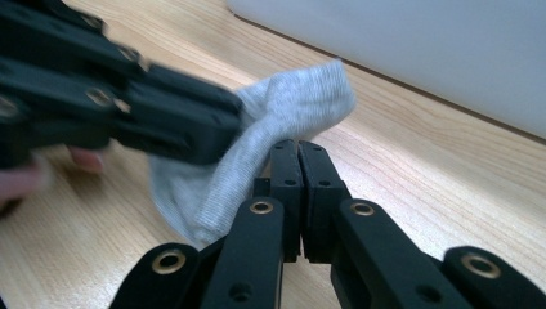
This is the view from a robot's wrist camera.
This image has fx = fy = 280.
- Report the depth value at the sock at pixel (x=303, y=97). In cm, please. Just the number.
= 9.1
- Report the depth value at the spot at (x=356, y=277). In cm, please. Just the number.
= 6.7
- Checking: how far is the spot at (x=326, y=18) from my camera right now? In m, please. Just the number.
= 0.167
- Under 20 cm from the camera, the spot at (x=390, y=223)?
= Yes
